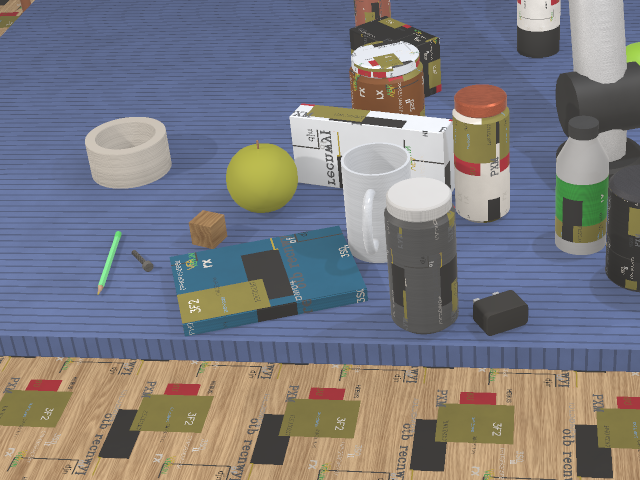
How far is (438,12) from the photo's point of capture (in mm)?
1882

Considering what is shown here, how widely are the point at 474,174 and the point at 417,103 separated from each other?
0.567 feet

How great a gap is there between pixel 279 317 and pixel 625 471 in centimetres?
127.0

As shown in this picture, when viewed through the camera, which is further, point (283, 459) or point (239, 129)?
point (283, 459)

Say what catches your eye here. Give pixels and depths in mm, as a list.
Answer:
- jar [421,255]: 1125 mm
- plug [500,312]: 1158 mm

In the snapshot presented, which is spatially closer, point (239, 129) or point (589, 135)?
point (589, 135)

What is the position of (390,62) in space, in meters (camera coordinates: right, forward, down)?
(0.083, 1.417, -0.208)

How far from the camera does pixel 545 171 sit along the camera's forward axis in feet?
4.69

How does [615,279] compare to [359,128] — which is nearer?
[615,279]

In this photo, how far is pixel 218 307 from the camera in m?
1.22

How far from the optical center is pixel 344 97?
1.65 m

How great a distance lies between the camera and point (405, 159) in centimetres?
128.2

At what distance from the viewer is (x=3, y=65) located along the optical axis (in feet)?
6.09

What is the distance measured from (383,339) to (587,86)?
1.239ft

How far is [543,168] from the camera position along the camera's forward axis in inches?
56.59

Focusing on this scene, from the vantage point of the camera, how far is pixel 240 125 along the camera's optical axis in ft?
5.27

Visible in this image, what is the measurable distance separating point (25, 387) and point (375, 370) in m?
0.77

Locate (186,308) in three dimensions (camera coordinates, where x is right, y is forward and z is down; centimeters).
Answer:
(-13.6, 122.8, 7.0)
